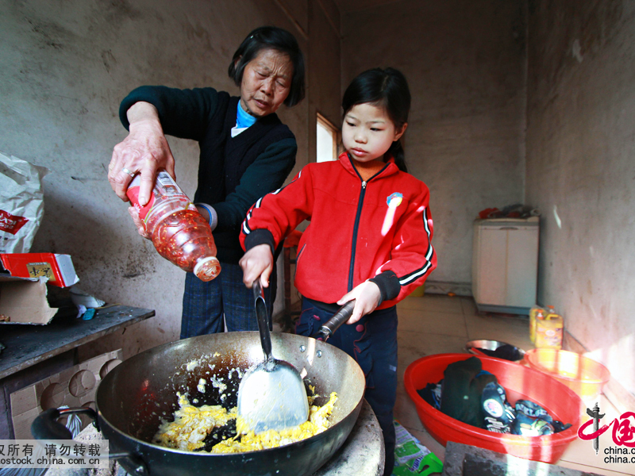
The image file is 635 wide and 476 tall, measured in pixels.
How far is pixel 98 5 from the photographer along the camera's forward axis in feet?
4.63

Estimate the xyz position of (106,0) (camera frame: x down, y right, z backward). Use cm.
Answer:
(-111, -99, -145)

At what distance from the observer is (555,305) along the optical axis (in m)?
2.78

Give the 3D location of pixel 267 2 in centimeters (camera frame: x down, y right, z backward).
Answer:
(-212, -46, -278)

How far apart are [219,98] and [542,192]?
3.42 m

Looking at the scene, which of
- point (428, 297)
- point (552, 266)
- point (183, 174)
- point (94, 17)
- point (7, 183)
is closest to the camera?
point (7, 183)

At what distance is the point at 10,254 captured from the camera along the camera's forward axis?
0.88 metres

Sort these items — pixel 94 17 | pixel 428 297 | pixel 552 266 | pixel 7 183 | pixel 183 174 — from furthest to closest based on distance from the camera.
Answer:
pixel 428 297, pixel 552 266, pixel 183 174, pixel 94 17, pixel 7 183

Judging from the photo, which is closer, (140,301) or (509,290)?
(140,301)

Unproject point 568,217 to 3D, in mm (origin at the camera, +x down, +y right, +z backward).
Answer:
(-163, 2018, -2471)

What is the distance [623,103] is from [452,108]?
2841 millimetres

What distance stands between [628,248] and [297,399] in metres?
1.99

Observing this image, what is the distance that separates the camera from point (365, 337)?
40.6 inches

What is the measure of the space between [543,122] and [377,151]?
314 centimetres

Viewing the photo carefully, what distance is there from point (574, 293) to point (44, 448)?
305cm

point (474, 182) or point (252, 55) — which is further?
point (474, 182)

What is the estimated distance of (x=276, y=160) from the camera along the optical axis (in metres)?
1.05

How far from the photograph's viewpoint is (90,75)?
1.38 m

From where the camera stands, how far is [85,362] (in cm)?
100

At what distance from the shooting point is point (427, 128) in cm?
441

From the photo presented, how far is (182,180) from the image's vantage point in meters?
1.96

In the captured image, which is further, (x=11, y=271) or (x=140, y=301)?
(x=140, y=301)

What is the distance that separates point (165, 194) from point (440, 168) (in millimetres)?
4345
